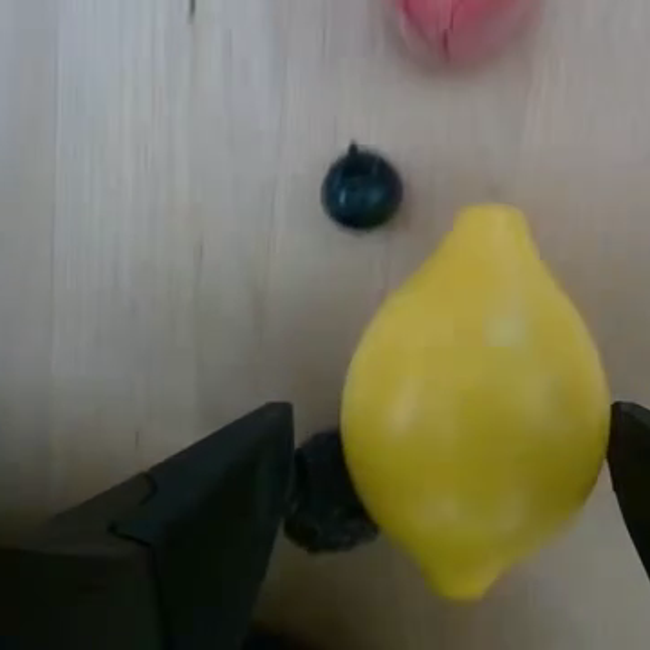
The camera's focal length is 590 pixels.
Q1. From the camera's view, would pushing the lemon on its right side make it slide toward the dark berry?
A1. Yes

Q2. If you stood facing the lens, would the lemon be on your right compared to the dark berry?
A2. No

